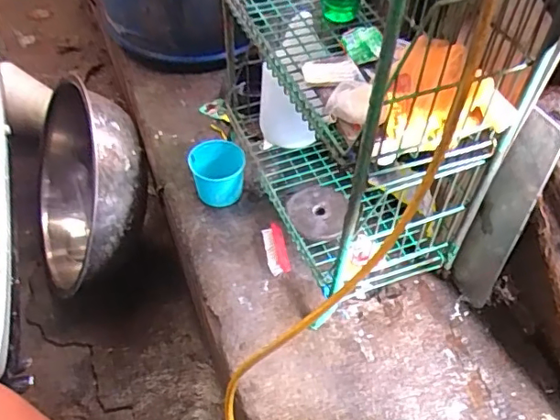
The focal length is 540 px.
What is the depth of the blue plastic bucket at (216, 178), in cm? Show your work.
Opposite edges: (216, 139), (216, 208)
Physical size ≈ 16.6 cm
Apparent size = 208 - 139 = 69 px
Distance from the camera = focal length × physical size / apparent size = 540 × 16.6 / 69 = 129.9 cm
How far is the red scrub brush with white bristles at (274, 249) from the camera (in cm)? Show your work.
Opposite edges: (270, 224), (281, 274)
Physical size ≈ 11.5 cm
Apparent size = √((281 - 270)² + (274 - 224)²) = 51 px
Distance from the camera = focal length × physical size / apparent size = 540 × 11.5 / 51 = 121.8 cm
